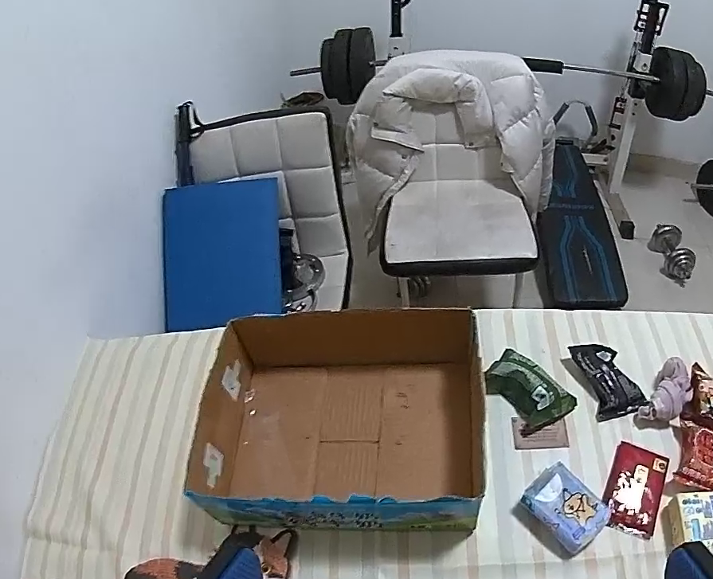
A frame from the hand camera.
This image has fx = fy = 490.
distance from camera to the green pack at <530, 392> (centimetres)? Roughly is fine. 60cm
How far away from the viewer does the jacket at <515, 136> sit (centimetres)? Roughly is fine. 133cm
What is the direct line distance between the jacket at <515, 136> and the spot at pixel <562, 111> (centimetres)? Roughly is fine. 92cm
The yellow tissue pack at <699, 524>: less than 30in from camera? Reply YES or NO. YES
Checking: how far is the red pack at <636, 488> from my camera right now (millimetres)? 493mm
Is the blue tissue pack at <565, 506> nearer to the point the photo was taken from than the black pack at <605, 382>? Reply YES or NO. YES
